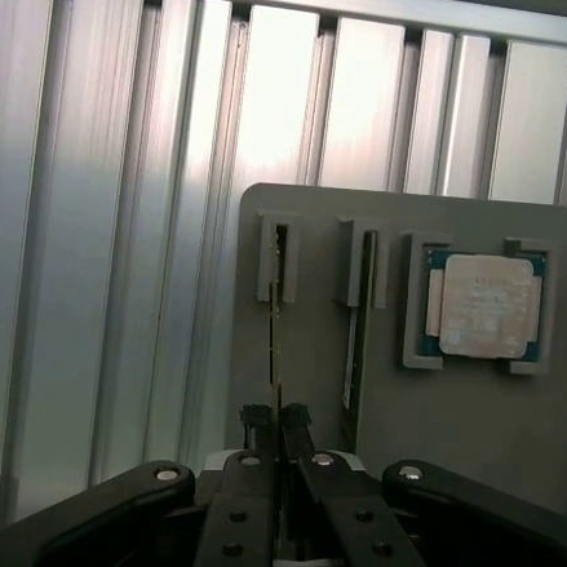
Q1. How far should the jaws open to grab the square silver processor chip? Use a full sentence.
A1. The width of the square silver processor chip is 48 mm.

Q2. What is the depth value of the square silver processor chip? Use a full sentence.
A2. From where the picture was taken, the square silver processor chip is about 214 mm away.

